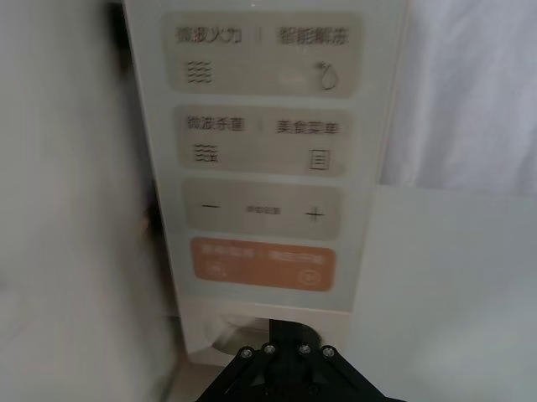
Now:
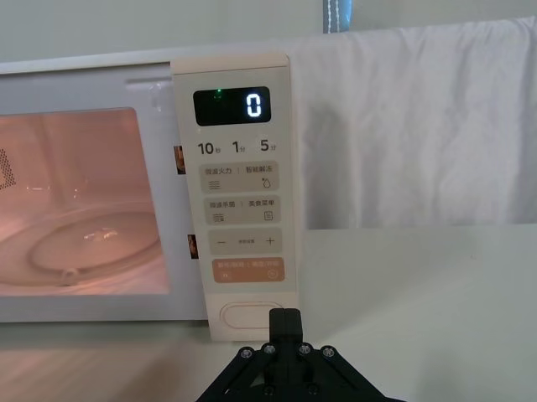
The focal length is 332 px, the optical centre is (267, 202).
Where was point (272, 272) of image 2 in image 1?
[309, 274]
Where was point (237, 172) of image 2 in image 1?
[255, 42]
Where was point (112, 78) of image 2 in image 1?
out of view
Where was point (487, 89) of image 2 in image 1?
out of view
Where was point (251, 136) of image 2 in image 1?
out of view
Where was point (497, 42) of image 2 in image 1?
out of view
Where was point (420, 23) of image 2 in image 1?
out of view
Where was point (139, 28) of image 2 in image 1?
out of view
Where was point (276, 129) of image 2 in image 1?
out of view
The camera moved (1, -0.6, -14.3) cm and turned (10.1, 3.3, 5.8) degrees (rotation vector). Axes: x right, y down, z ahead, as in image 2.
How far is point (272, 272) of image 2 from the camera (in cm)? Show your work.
Match in image 1: (309, 274)
Lens distortion: small
With the camera's turn undone = (309, 274) rotated by (-10.1, -3.3, -5.8) degrees = (302, 334)
Shift in y = 334 − 272 = 62 px
Pixels from centre = 334 − 202 = 132 px
Depth = (focal length × move down − pixels from centre × move ahead) ÷ shift = (332 × (-0.6) − 132 × (-14.3)) ÷ 62 = (-199.2 − (-1887.6)) ÷ 62 = 1688.4 ÷ 62 = 27.2 cm
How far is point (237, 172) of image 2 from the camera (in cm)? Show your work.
Match in image 1: (255, 42)
Lens distortion: small
With the camera's turn undone = (255, 42) rotated by (-10.1, -3.3, -5.8) degrees = (225, 111)
Shift in y = 111 − 172 = -61 px
Pixels from centre = 111 − 202 = -91 px
Depth = (focal length × move down − pixels from centre × move ahead) ÷ shift = (332 × (-0.6) − (-91) × (-14.3)) ÷ (-61) = (-199.2 − 1301.3) ÷ (-61) = -1500.5 ÷ (-61) = 24.6 cm
